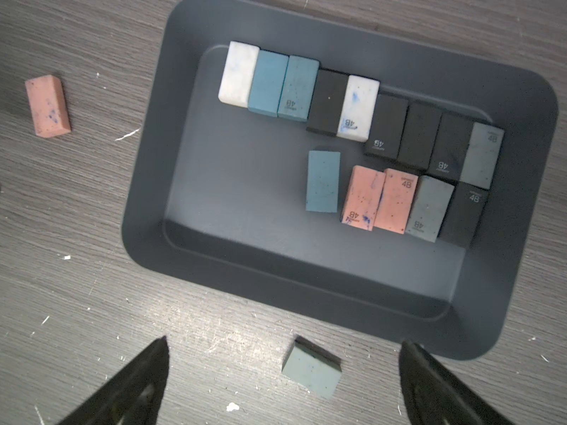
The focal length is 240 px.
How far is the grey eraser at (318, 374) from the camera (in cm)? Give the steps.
Physical size: about 4.5 cm
Edges: (287, 358), (337, 384)
Size in the image = sqrt((337 - 287)^2 + (384 - 358)^2) = 56 px
Distance from the camera = focal length * physical size / size in the image = 240 * 4.5 / 56 = 19.3 cm
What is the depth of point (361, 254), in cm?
19.9
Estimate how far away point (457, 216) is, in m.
0.184
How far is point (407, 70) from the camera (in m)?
0.174
